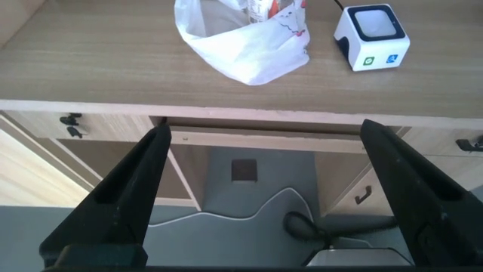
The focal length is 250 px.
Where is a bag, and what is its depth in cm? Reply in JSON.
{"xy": [255, 52], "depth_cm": 38.8}
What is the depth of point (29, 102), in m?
0.424
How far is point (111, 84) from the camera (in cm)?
44.0
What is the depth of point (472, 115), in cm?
40.4
